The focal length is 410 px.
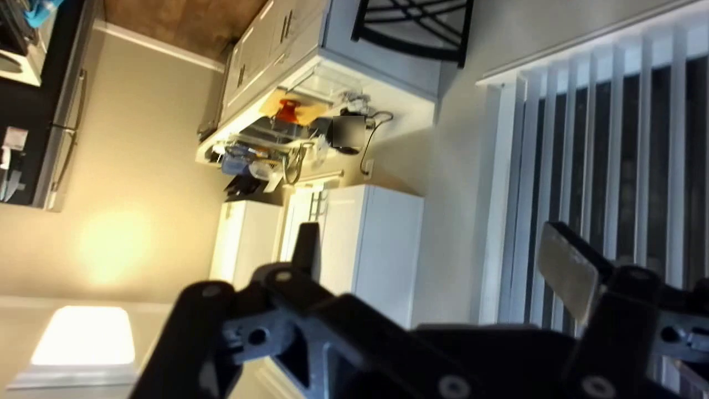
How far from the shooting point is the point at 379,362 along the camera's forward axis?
0.078 metres

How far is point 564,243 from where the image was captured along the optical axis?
0.145 m

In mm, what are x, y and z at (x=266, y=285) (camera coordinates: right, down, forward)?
(-25, 24, 115)

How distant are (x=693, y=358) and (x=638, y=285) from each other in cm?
2.6

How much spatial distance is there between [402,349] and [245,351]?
5.3 centimetres

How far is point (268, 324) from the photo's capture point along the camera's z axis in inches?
4.44

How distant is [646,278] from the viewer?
11.6 centimetres

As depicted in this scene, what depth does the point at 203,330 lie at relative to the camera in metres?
0.094

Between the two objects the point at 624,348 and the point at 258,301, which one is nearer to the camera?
the point at 624,348

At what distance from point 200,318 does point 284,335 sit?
0.027 metres

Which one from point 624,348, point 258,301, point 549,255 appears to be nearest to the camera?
point 624,348

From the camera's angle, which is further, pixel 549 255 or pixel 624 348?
pixel 549 255

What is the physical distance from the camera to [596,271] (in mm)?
126

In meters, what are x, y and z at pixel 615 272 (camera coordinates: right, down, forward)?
(0.079, 0.022, 0.124)

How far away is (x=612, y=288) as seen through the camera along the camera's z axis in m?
0.113

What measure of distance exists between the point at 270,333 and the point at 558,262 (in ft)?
0.345

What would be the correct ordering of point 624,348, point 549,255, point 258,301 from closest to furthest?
point 624,348 < point 258,301 < point 549,255

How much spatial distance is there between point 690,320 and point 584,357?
0.055 metres

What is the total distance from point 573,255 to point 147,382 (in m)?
0.130

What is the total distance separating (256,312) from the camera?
111 mm

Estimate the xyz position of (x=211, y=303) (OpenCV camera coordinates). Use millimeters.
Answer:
(-37, 26, 103)

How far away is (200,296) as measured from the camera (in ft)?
0.344
